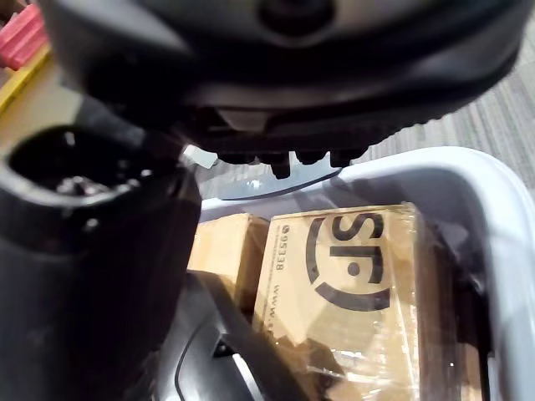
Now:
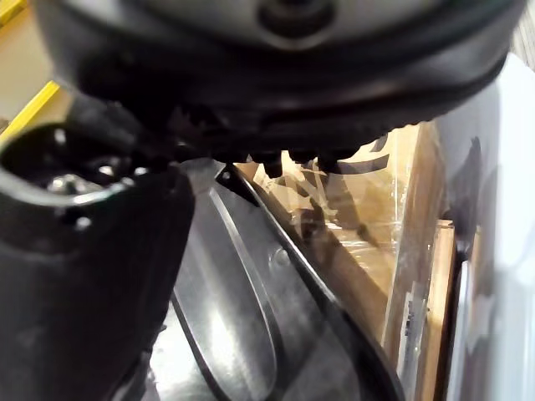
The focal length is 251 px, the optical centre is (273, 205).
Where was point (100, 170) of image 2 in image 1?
moved
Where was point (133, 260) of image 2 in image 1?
on the gripper
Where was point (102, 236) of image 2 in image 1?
on the gripper
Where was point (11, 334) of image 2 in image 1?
on the gripper
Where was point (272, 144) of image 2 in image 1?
on the gripper
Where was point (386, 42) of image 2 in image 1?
on the gripper
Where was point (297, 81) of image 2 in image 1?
on the gripper
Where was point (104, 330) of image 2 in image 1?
on the gripper
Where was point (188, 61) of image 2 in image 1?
on the gripper
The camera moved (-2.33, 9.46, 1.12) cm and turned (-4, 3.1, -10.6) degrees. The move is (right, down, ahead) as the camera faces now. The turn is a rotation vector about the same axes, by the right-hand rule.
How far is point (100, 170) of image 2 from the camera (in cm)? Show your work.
In image 1: it moved, so can't triangulate
Depth by eye ≈ 5.4 cm
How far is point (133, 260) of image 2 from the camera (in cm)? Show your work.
In image 1: it moves with the camera, so can't triangulate
Depth by eye ≈ 5.2 cm
